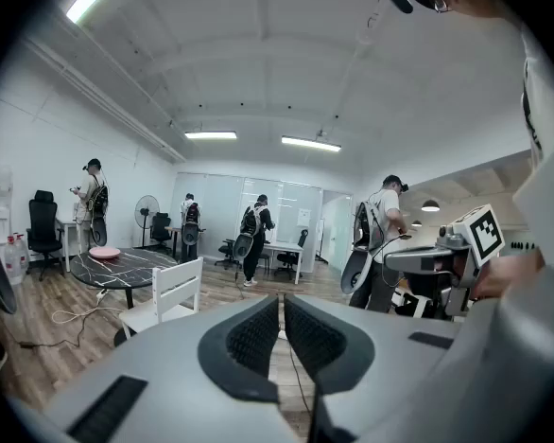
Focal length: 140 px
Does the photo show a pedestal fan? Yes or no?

Yes

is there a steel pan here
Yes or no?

No

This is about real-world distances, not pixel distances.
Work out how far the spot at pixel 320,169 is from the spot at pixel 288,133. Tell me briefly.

roughly 4.2 feet

